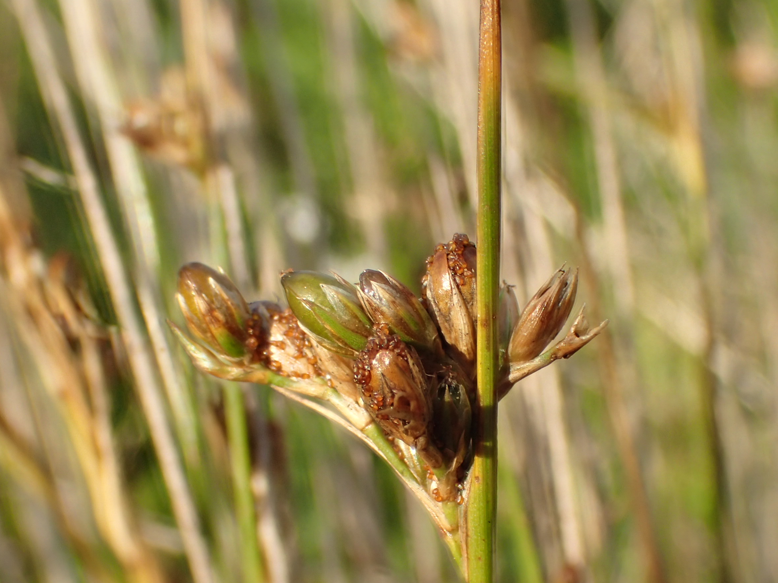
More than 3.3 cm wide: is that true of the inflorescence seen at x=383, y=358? nope
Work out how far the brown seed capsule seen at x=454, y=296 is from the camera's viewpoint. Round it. The depth of the brown seed capsule seen at x=454, y=296 is 5 cm.
